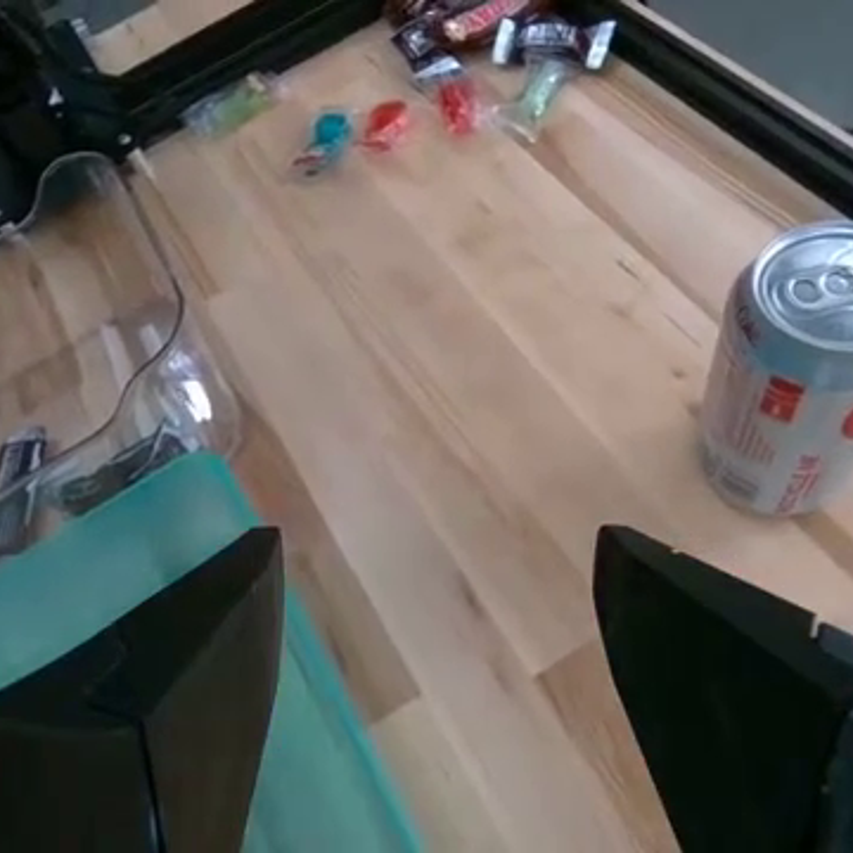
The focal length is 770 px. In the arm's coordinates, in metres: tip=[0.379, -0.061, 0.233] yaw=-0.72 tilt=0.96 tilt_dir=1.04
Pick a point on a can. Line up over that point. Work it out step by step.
Can: pixel (832, 304)
Going straight down, the gripper lands at: (560, 794)
Offset right in the image ≈ 0.110 m
Offset up in the image ≈ 0.125 m
Image right, in the arm's axes = (cos(yaw), sin(yaw)) = (cos(-0.72), sin(-0.72)) = (0.752, -0.659)
Image up, in the arm's axes = (-sin(yaw), cos(yaw)) = (0.659, 0.752)
Move = offset right · image right + offset up · image up = 0.110 · (0.752, -0.659) + 0.125 · (0.659, 0.752) = (0.165, 0.022) m
New position = tip + move = (0.379, -0.061) + (0.165, 0.022) = (0.544, -0.039) m
Distance to move = √(0.165² + 0.022²) = 0.166 m
Lined up before the move (within 0.02 m)? 0.166 ≥ 0.02, so no
